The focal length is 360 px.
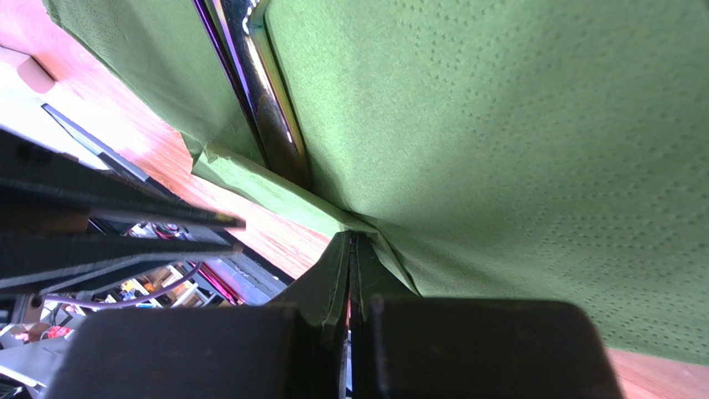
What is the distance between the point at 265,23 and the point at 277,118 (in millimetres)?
31

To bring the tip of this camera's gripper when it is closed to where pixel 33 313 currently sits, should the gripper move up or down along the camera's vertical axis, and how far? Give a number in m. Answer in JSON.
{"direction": "down", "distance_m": 0.035}

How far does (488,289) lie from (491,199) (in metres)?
0.045

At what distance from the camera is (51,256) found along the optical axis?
0.120m

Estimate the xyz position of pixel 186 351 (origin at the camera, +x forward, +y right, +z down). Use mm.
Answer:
(32, -15, 14)

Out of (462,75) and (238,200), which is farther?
(238,200)

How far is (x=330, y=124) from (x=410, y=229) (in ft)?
0.141

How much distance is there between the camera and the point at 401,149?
9.1 centimetres

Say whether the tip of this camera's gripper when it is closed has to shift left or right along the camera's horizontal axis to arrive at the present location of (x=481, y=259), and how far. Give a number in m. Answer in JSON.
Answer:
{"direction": "right", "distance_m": 0.039}

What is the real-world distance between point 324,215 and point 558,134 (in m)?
0.093

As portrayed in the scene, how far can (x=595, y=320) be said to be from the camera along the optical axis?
9.1 centimetres

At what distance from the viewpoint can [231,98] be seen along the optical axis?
130 millimetres

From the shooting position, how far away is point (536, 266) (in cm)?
9.0

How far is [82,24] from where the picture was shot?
0.156m

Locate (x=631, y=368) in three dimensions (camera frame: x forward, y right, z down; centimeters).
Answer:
(9.8, 7.8, 4.7)

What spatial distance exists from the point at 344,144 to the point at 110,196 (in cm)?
9.6

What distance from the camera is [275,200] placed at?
16.1 cm

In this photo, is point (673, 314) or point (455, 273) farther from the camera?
point (455, 273)

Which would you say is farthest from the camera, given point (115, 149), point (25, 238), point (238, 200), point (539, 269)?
point (115, 149)

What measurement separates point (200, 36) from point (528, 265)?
11.8cm

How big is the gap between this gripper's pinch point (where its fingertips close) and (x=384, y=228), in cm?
2.5

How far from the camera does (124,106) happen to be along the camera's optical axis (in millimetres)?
254

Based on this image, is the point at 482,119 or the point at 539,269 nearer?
the point at 482,119

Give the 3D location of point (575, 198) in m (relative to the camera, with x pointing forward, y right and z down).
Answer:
(0.068, 0.044, 0.000)

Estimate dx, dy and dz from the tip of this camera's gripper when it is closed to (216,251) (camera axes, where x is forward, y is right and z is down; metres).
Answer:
(0.011, -0.059, 0.007)

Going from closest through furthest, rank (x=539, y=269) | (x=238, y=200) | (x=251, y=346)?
(x=251, y=346), (x=539, y=269), (x=238, y=200)

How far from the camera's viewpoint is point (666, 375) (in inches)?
3.59
